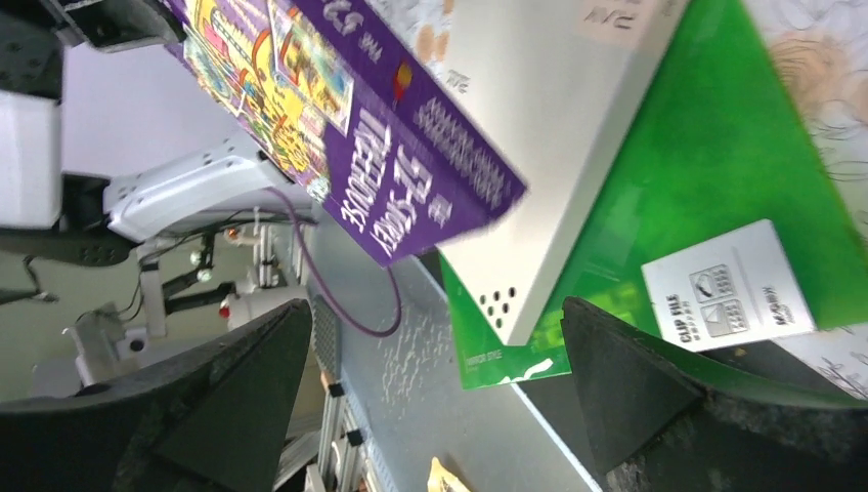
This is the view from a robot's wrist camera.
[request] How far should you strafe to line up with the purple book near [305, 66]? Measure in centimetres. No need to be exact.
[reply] Something like 5 centimetres left.
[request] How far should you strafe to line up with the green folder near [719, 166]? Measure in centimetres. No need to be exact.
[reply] Something like 15 centimetres right.
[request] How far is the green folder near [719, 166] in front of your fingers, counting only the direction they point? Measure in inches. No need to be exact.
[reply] Close to 4 inches.
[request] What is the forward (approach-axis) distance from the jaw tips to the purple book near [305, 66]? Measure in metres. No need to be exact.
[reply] Approx. 0.07 metres.
